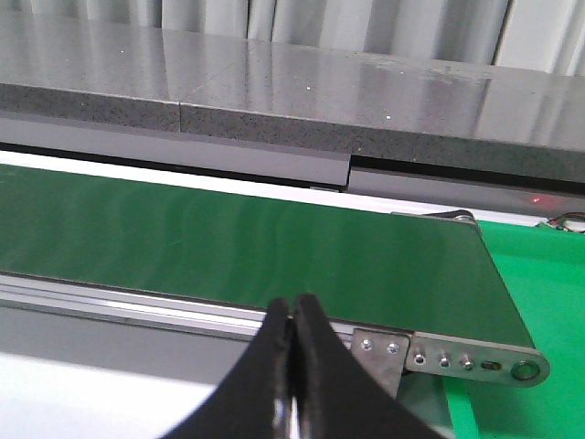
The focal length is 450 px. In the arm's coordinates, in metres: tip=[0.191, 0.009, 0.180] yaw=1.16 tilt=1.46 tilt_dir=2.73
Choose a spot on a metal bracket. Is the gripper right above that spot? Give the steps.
Metal bracket: pixel (380, 352)
Spot straight below the gripper: below the image
Gap right in the image: about 0.058 m
Gap up in the image: about 0.118 m
Image right, in the arm's axes = (cos(yaw), sin(yaw)) = (cos(1.16), sin(1.16)) = (0.399, 0.917)
Image up, in the arm's axes = (-sin(yaw), cos(yaw)) = (-0.917, 0.399)
Move = gap right * image right + gap up * image up = 0.058 * (0.399, 0.917) + 0.118 * (-0.917, 0.399) = (-0.085, 0.100) m
New position = tip + move = (0.191, 0.009) + (-0.085, 0.100) = (0.106, 0.109) m
Distance to move = sqrt((-0.085)^2 + 0.100^2) = 0.131 m
Lined up (within 0.02 m)? 0.131 >= 0.02, so no
